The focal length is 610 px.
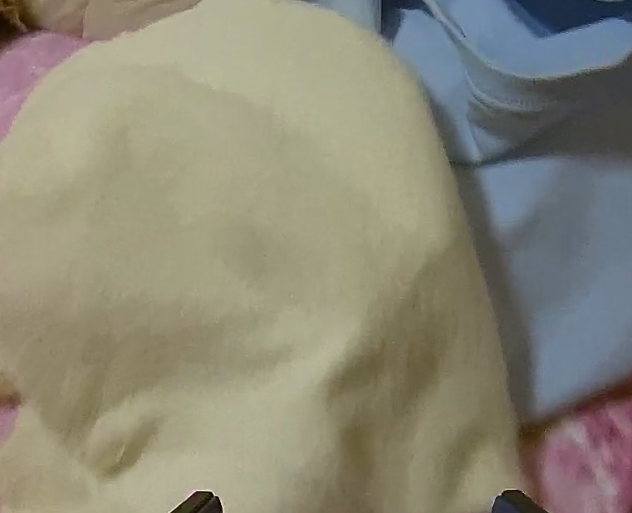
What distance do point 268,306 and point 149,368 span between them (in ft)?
0.228

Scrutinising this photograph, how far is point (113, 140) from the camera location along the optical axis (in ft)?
0.917

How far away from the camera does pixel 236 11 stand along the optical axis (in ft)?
1.104

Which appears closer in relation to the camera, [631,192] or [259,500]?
[259,500]

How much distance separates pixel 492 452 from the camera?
0.864 ft

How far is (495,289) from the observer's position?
28.9cm

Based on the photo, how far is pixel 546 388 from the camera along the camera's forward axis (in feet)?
0.968

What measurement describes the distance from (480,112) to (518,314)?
10.1 centimetres

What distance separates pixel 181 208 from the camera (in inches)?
10.53

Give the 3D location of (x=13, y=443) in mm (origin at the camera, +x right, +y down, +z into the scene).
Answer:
(-203, 116, 356)

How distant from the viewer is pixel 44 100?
34.0cm

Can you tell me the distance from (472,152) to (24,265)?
221 mm

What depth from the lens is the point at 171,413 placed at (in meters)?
0.279

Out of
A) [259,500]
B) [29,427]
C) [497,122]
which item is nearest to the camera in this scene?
[259,500]

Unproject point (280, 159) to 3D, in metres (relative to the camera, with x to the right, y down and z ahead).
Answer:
(-0.016, -0.043, 0.267)

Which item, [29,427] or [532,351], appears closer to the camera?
[532,351]

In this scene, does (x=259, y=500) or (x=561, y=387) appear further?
(x=561, y=387)

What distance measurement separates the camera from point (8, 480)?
1.106ft

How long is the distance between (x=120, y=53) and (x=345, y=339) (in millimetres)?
258

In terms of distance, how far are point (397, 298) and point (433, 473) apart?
0.083m

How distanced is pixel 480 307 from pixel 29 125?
25.5cm

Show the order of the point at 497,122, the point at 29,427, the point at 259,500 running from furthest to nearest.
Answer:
the point at 29,427 → the point at 497,122 → the point at 259,500

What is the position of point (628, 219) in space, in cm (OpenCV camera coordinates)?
(16.1, -2.4, 28.9)
